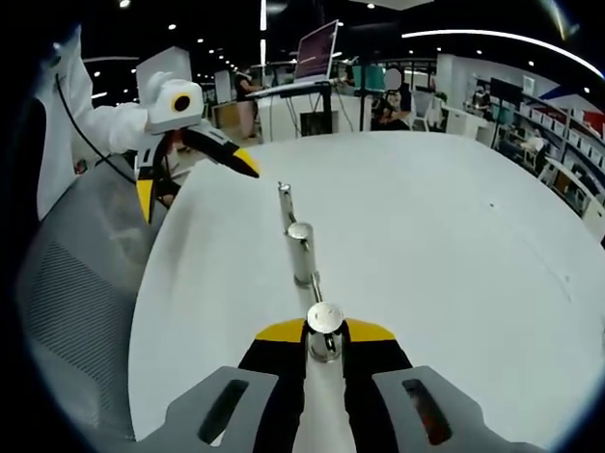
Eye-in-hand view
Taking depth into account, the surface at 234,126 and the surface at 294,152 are 4.992m apart.
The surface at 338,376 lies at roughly 0.123m from the camera.
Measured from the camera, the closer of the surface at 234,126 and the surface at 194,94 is the surface at 194,94.
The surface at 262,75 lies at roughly 4.099m from the camera.
